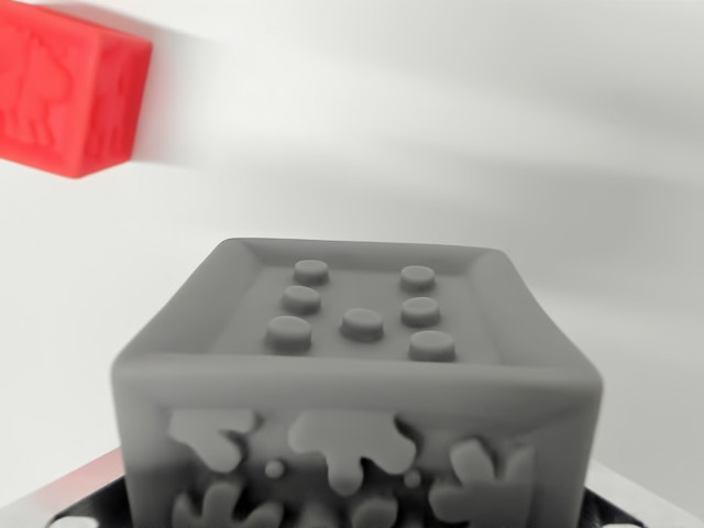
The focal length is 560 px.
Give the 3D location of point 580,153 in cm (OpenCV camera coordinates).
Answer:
(9.8, -5.0, 25.1)

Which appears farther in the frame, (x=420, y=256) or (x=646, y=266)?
(x=646, y=266)

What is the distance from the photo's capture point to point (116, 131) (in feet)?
0.753

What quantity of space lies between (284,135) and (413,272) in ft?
0.560

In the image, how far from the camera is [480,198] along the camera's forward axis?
0.844ft

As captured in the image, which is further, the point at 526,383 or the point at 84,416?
the point at 84,416

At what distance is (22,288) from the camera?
0.271 metres

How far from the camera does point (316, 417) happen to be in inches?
2.73

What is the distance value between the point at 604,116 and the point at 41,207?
0.847 feet

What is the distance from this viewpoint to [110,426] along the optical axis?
0.292m

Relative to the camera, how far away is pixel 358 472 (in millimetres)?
72

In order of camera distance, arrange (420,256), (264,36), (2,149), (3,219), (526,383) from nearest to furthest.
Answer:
(526,383) → (420,256) → (2,149) → (264,36) → (3,219)

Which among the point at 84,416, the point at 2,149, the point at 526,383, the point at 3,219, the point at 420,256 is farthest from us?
the point at 84,416

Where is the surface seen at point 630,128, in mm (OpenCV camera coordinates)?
(119, -61, 248)

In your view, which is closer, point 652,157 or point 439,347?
point 439,347

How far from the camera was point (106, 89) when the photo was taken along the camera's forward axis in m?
0.209

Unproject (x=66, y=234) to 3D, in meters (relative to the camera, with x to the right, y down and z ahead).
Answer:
(-0.138, -0.015, 0.263)

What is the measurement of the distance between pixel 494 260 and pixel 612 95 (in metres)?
0.178

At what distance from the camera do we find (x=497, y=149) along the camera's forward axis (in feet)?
0.823

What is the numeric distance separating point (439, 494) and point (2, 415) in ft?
0.974

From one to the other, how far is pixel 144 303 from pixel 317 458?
8.83 inches

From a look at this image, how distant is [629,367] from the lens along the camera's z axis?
28.1 centimetres

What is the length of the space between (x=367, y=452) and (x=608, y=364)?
245mm
